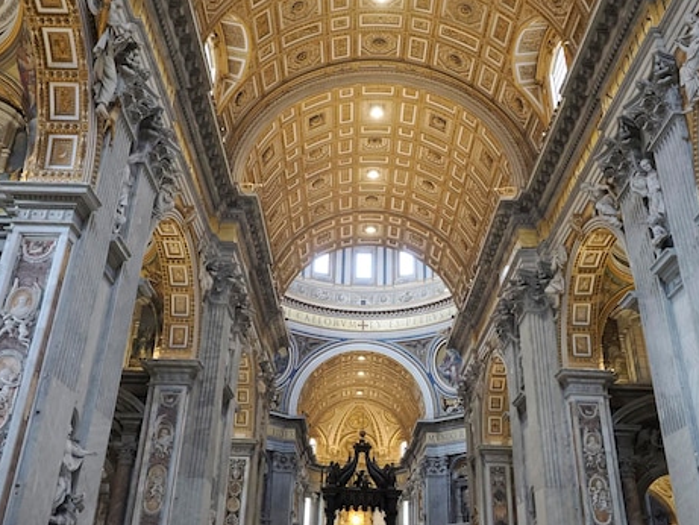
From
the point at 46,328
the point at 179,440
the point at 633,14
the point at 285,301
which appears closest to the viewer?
the point at 46,328

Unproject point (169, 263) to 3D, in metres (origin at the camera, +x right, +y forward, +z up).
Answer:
(-3.72, 14.53, -0.01)

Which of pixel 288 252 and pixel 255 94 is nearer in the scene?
pixel 255 94

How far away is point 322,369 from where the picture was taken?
39.4m

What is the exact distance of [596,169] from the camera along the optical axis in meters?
12.3

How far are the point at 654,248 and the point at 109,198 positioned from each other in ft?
24.8

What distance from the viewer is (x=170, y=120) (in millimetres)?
12166

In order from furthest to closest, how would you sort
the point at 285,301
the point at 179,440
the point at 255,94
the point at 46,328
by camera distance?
the point at 285,301
the point at 255,94
the point at 179,440
the point at 46,328

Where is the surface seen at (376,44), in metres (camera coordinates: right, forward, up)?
(0.71, 18.09, 5.68)

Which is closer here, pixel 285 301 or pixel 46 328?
pixel 46 328

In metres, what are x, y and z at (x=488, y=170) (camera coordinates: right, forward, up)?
(3.89, 19.42, 2.56)

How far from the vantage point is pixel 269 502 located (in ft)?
114

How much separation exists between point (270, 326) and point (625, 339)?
10932 millimetres

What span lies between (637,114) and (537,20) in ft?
20.7

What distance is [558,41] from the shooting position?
15.1m

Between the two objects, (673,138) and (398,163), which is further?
(398,163)

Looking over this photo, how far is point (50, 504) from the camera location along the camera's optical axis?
25.8 ft

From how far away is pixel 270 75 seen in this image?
57.9 ft

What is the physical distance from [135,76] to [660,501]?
18479 mm

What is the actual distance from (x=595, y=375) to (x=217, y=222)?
8937 mm

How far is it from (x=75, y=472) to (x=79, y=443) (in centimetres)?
34

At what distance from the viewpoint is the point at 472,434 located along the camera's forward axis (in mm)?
22315

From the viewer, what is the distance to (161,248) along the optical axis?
1426 cm
